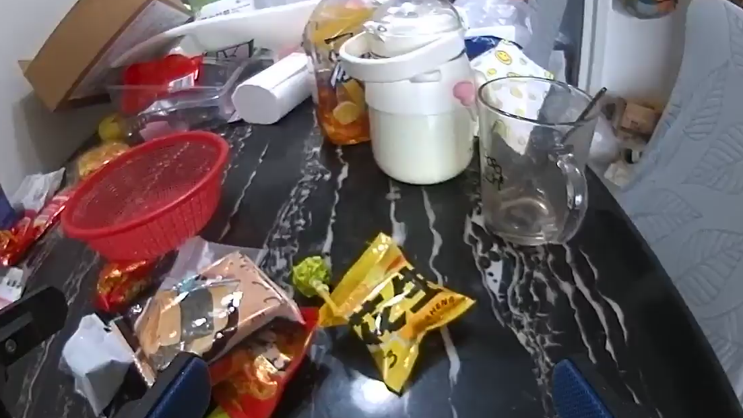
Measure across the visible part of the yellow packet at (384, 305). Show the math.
Real size ~ 6.5 cm
Opposite edges: (344, 273), (423, 338)
Apparent size = sqrt((423 - 344)**2 + (338 - 273)**2) = 102 px
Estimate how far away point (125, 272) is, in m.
0.28
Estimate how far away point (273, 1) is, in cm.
68.9
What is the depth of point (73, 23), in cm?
40.4
